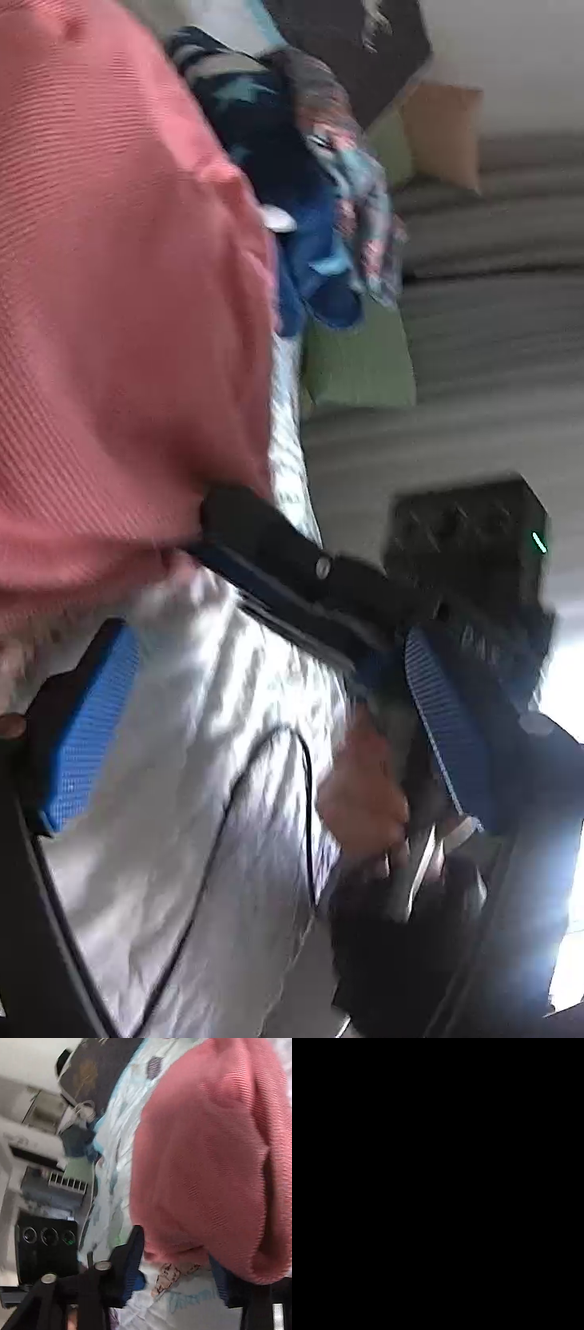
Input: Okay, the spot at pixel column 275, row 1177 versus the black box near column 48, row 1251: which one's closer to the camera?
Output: The spot at pixel column 275, row 1177
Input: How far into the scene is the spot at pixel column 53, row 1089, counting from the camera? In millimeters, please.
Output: Roughly 1557 mm
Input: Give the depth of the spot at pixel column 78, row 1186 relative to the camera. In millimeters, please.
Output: Roughly 4283 mm
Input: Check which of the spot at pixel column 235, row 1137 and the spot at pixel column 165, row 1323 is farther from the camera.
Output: The spot at pixel column 165, row 1323
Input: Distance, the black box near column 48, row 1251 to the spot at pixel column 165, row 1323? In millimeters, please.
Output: Roughly 132 mm
